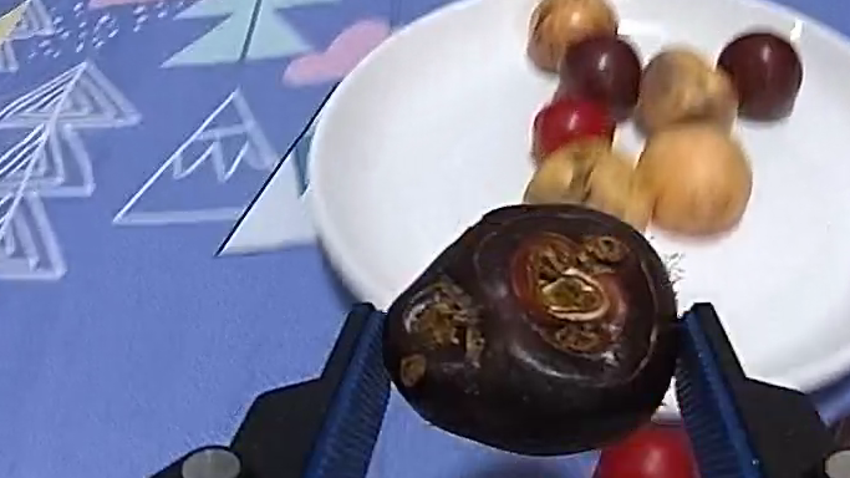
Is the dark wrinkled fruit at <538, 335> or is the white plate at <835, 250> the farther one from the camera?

The white plate is deeper.

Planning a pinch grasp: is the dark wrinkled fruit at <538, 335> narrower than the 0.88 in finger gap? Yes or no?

no

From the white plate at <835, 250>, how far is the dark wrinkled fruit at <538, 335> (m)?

Approximately 0.213 m.

